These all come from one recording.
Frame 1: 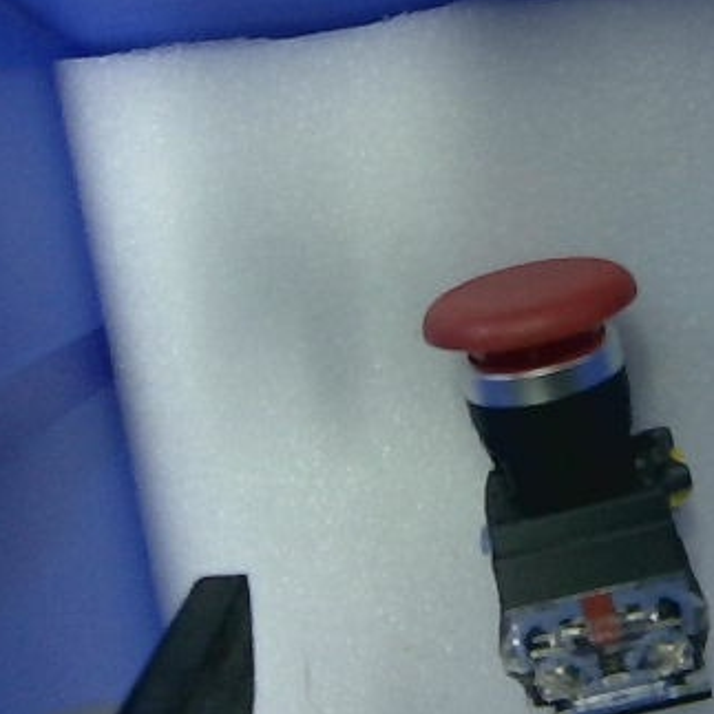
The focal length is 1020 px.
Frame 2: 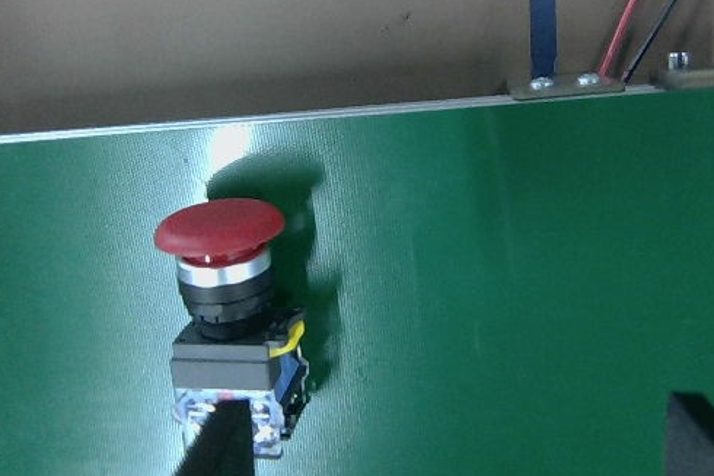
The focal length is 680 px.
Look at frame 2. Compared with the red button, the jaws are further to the right in the image.
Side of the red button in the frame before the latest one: right.
